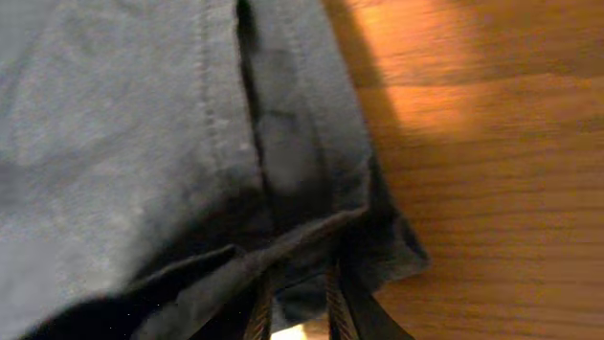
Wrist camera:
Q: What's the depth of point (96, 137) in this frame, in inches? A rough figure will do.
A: 5 inches
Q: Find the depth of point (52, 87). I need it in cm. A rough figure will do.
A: 13 centimeters
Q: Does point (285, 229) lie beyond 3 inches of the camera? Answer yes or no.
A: Yes
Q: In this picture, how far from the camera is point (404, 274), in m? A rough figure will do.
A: 0.09 meters
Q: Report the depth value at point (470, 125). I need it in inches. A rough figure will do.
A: 4 inches
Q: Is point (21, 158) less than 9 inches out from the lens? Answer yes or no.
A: Yes
